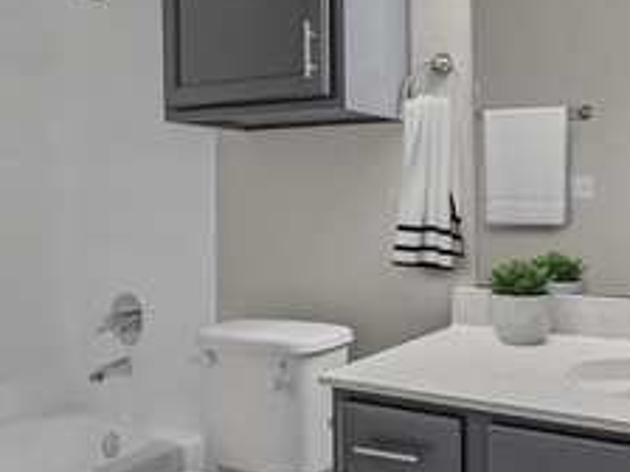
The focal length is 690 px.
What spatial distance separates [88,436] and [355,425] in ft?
5.27

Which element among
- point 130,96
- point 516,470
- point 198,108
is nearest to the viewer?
point 516,470

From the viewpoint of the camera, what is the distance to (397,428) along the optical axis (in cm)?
125

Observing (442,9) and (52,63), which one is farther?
(52,63)

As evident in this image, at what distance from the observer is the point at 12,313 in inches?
107

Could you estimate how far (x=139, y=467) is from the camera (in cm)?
223

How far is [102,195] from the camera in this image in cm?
274

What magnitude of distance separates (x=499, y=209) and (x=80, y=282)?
68.6 inches

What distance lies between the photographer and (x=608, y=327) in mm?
1526

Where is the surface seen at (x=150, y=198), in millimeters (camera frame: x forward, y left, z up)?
(2582, 525, 138)

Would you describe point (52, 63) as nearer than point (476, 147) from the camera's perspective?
No

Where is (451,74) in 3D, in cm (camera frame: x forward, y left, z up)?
(178, -38, 43)

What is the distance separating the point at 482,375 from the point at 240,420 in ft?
2.92

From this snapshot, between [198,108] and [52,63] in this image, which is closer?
[198,108]

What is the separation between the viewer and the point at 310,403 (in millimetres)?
1921

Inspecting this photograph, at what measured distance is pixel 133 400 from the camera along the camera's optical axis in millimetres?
2619

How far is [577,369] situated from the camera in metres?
1.34

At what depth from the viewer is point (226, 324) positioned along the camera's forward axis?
2163 millimetres

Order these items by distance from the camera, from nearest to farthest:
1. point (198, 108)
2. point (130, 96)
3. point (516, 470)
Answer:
point (516, 470), point (198, 108), point (130, 96)

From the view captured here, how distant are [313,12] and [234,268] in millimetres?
941

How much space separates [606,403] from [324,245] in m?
1.15

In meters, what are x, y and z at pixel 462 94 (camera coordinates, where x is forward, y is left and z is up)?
(1.76, -0.40, 0.38)

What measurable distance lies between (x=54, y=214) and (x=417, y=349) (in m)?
1.77
